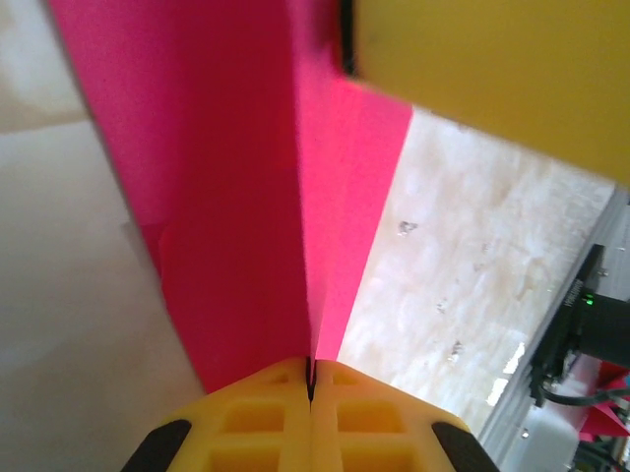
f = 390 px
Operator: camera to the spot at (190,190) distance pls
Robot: 7.6 cm
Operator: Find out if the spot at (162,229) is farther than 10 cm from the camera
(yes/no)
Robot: no
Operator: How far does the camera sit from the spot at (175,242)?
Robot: 7.7 cm
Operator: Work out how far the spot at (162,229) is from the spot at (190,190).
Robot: 0.9 cm
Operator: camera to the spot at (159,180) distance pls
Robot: 7.2 cm
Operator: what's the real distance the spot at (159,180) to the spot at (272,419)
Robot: 4.9 cm
